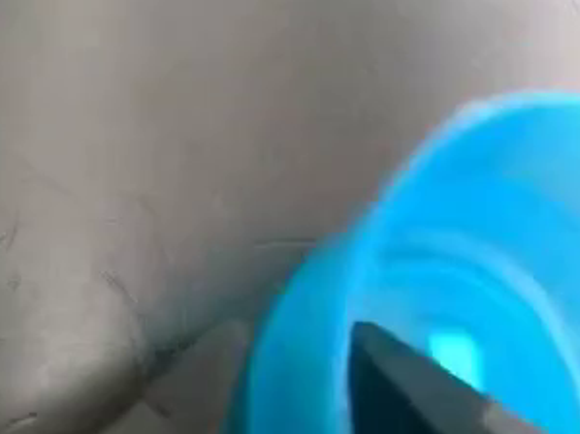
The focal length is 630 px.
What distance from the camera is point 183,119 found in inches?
5.78

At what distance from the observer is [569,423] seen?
162 millimetres

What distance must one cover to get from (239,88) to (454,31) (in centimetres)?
9.3

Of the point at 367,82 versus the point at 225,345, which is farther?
the point at 367,82

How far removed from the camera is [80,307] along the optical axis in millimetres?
118

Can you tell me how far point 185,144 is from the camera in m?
0.145

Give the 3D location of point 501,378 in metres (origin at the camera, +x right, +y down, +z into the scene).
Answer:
(0.052, 0.041, 0.162)

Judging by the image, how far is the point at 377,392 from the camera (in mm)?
85

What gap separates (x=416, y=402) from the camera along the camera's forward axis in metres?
0.074

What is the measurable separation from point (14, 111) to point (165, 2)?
0.051 meters

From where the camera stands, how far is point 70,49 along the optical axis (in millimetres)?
136

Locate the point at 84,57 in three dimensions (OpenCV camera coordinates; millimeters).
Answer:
(-46, -36, 138)

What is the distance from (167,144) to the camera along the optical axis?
142 mm

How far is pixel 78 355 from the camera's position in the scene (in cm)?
11.4

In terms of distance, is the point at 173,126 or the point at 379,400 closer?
the point at 379,400

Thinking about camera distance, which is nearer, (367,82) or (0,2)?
(0,2)

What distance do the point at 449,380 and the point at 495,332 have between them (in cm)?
9.0

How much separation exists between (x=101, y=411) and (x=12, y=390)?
0.017 metres

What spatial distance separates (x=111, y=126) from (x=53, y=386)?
57 mm

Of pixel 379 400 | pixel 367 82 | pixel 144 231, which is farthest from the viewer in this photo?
pixel 367 82

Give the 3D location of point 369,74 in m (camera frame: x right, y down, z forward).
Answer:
(0.022, -0.041, 0.188)

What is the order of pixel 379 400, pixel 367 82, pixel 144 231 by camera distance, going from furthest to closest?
pixel 367 82, pixel 144 231, pixel 379 400
